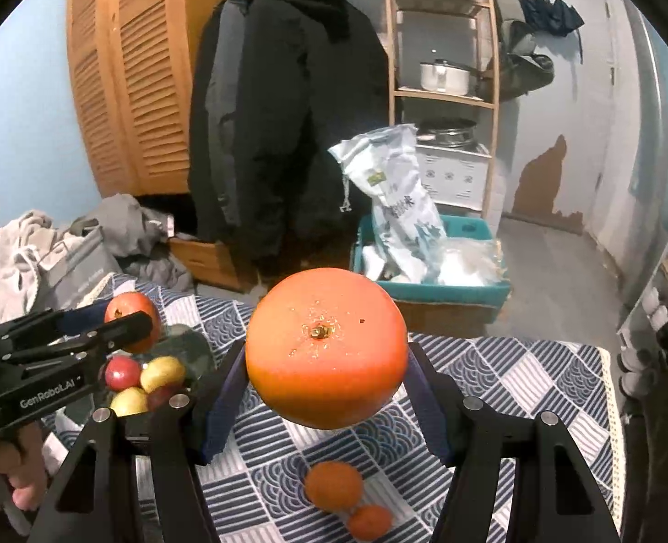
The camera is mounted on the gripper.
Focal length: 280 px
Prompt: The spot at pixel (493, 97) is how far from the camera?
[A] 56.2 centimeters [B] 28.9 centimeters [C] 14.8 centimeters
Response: A

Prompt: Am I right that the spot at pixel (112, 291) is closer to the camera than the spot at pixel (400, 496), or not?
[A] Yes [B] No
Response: B

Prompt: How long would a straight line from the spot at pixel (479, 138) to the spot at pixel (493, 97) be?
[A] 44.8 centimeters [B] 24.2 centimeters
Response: B

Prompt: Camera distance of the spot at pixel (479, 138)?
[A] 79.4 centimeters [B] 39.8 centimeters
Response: A

